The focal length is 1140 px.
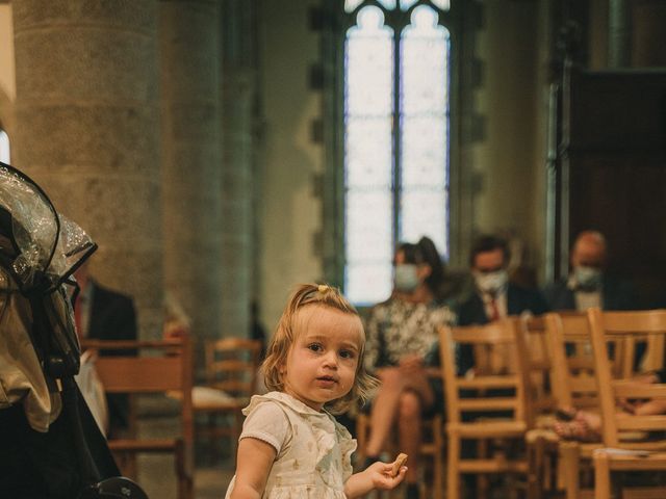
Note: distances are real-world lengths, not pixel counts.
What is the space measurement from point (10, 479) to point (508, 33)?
15.2 m

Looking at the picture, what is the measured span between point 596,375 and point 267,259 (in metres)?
13.6

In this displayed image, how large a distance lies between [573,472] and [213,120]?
7.07 metres

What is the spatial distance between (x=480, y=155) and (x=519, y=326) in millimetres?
12203

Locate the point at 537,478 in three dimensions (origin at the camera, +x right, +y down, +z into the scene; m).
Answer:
(0.91, 1.02, 5.09)

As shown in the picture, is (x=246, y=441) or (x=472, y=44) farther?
(x=472, y=44)

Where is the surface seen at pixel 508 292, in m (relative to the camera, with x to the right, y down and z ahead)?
(1.03, 0.25, 6.73)

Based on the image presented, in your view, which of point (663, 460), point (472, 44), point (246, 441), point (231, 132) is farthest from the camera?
point (472, 44)

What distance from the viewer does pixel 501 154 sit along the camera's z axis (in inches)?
672

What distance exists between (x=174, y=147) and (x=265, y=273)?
7012 mm

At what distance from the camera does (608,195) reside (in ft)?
30.3

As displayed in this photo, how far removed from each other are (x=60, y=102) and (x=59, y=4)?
478mm

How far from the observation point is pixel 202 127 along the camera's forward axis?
1041 cm

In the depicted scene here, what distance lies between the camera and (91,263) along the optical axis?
19.4 feet

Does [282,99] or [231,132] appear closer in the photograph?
[231,132]

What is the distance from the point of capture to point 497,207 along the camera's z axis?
1695 centimetres

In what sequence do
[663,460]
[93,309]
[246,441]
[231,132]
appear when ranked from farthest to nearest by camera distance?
1. [231,132]
2. [93,309]
3. [663,460]
4. [246,441]

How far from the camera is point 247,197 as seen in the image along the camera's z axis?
14.8m

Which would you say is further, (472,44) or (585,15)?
(472,44)

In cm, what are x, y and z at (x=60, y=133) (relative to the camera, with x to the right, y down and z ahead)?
(-136, -58, 570)

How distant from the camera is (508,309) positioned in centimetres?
672

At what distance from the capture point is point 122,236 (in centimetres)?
587

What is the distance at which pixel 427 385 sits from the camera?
6199 millimetres
